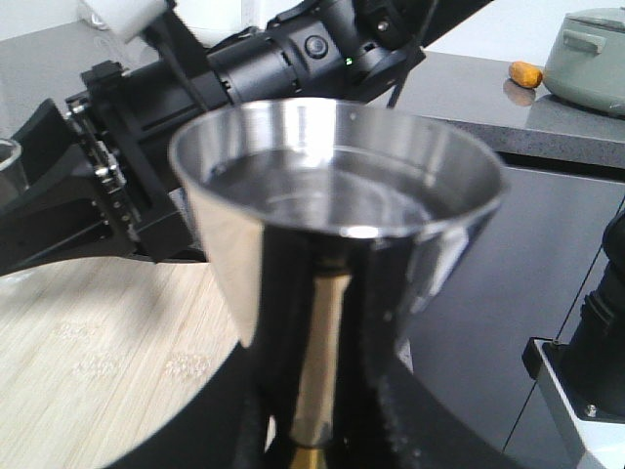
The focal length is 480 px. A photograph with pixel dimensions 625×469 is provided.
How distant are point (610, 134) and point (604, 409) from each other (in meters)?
0.515

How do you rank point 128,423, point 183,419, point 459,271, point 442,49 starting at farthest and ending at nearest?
point 442,49
point 459,271
point 128,423
point 183,419

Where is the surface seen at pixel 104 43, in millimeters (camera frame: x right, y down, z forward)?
(-380, -312, 884)

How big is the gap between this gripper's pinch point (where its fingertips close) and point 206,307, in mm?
162

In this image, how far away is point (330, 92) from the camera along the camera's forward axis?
278 millimetres

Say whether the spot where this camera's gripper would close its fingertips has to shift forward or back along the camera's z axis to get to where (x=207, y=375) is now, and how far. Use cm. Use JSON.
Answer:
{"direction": "forward", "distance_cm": 10.9}

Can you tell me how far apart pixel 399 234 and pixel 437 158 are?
51 millimetres

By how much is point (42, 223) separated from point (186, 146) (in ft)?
0.548

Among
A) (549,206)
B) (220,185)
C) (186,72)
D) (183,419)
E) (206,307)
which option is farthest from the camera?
(549,206)

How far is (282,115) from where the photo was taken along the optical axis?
0.107 meters

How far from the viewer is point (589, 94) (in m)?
0.801

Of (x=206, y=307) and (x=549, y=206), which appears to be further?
(x=549, y=206)

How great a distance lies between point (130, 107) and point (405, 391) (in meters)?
0.204

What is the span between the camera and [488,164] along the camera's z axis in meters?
0.093

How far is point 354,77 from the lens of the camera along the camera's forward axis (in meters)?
0.276

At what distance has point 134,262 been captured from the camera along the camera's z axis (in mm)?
295

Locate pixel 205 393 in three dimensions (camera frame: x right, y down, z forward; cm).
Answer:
(-1.6, 2.6, 7.2)

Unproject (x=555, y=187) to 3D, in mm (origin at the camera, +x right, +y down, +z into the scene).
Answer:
(358, -41, 717)

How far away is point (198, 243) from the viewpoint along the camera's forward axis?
0.331 metres

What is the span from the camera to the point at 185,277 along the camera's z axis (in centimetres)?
28.6

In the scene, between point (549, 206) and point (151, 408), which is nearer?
point (151, 408)

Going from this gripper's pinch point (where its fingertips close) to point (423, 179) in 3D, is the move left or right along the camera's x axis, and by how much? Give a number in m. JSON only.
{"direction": "right", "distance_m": 0.025}

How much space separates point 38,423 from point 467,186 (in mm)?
194

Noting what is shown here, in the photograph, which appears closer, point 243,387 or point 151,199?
point 243,387

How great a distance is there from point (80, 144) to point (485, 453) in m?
0.222

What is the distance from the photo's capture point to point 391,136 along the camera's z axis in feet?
0.359

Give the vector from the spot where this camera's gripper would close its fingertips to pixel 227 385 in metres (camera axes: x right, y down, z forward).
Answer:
(-0.013, -0.007, -0.042)
